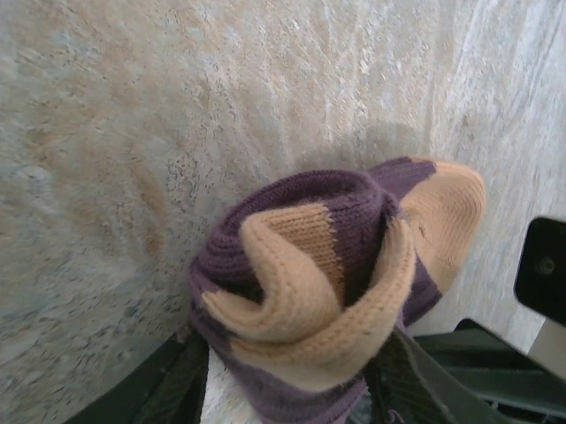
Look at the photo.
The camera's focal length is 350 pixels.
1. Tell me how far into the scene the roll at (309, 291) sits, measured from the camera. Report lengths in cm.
Maybe 7.2 cm.
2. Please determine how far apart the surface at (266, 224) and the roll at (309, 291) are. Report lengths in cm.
About 1.8 cm apart.
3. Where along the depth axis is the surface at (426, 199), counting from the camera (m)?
0.142 m from the camera.
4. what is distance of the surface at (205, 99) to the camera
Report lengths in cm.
I'd estimate 9.3 cm.
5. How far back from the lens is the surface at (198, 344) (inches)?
Approximately 3.3 in.
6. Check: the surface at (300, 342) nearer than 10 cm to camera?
yes
